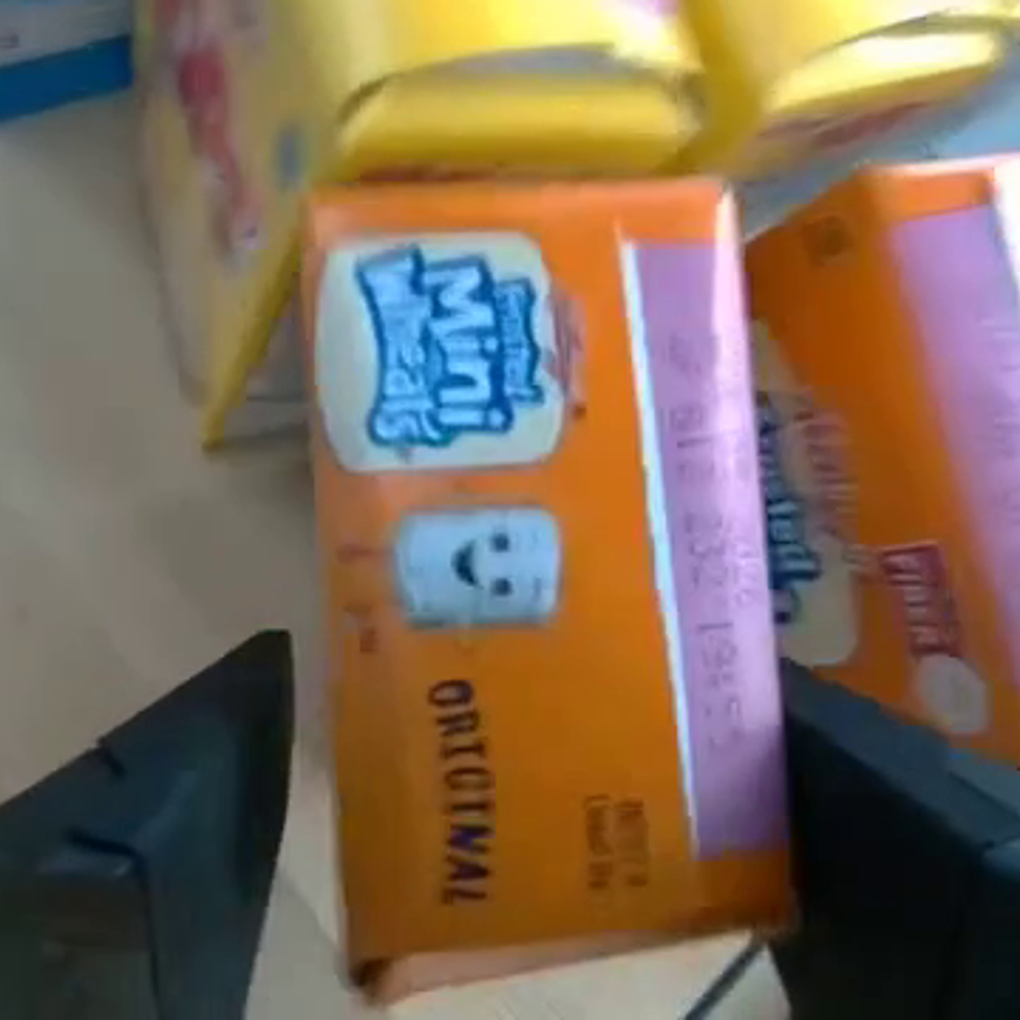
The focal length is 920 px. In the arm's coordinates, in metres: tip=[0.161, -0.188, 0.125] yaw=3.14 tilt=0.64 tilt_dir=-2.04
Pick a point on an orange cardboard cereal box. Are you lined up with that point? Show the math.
Orange cardboard cereal box: pixel (534, 539)
Going straight down, the gripper lands at: (513, 668)
Offset right in the image ≈ -0.011 m (measured parallel to the ground, though from here the point appears right of the landing spot)
Offset up in the image ≈ 0.010 m
Image right, in the arm's axes = (cos(yaw), sin(yaw)) = (cos(3.14), sin(3.14)) = (-1.000, 0.002)
Image up, in the arm's axes = (-sin(yaw), cos(yaw)) = (-0.002, -1.000)
Move = offset right × image right + offset up × image up = -0.011 × (-1.000, 0.002) + 0.010 × (-0.002, -1.000) = (0.011, -0.010) m
Goal = tip + move = (0.161, -0.188) + (0.011, -0.010) = (0.172, -0.198) m
Length of the move = √(0.011² + (-0.010)²) = 0.015 m
Lined up (within 0.02 m)? 0.015 < 0.02, so yes
